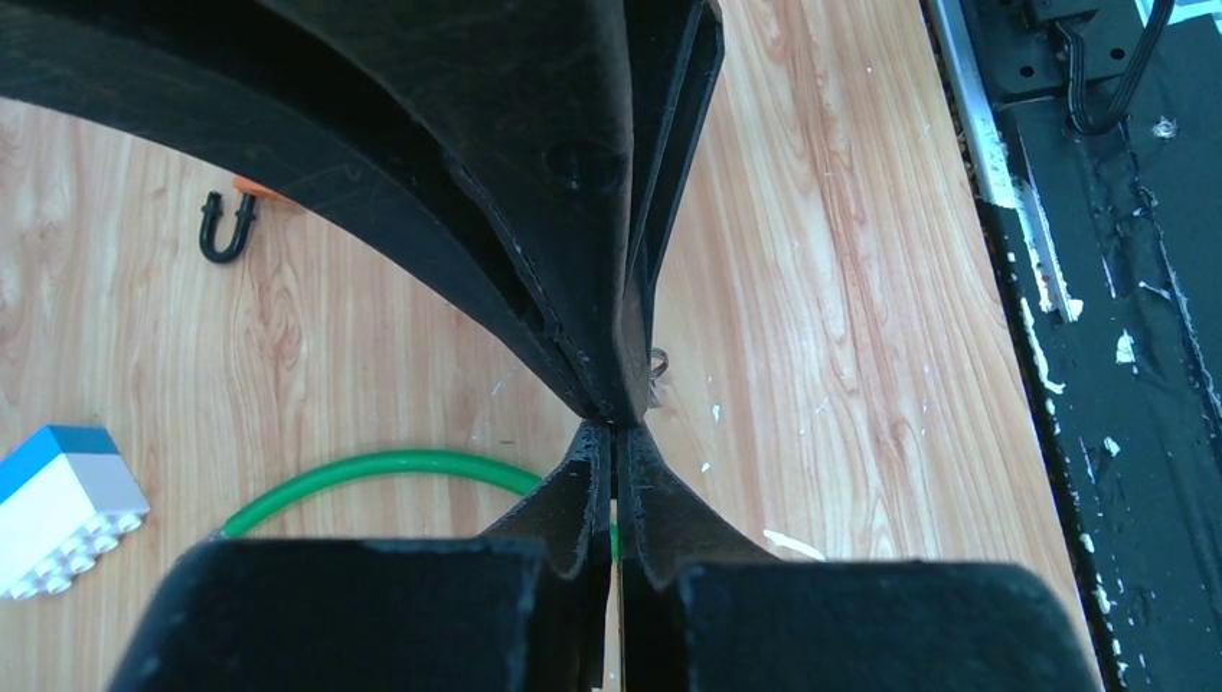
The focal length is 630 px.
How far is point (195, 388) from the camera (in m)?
0.341
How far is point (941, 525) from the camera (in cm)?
27.2
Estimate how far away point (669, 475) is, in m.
0.104
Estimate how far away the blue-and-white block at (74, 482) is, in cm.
32.4
